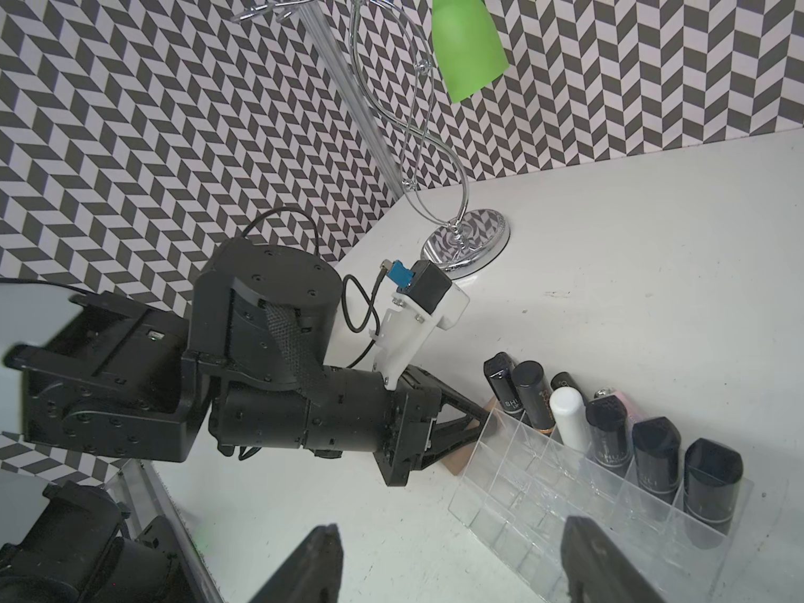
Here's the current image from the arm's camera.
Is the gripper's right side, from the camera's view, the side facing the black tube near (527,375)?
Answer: Yes
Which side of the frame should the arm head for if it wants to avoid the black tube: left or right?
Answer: Left
